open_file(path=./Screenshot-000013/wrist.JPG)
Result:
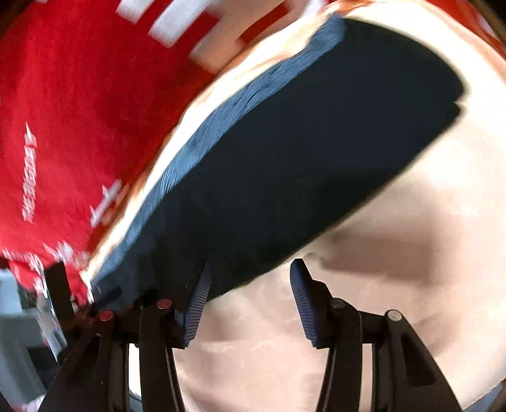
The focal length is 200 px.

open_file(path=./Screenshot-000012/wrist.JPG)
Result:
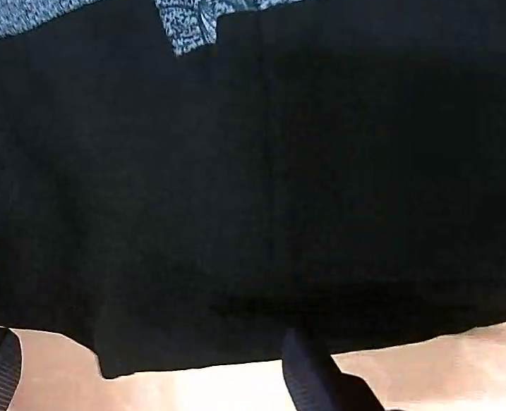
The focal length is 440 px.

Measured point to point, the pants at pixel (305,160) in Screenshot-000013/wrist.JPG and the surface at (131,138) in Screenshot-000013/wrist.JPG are 22.1 cm apart.
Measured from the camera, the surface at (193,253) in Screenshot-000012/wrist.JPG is 17.7 cm away.
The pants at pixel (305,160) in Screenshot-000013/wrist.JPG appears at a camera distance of 14.2 cm.
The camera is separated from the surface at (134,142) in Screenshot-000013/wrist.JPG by 23.3 cm.
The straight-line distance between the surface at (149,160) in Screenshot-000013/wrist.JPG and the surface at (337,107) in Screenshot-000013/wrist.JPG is 26.1 cm.
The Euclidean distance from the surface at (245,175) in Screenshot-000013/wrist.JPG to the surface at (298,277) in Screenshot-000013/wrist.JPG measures 9.6 cm.
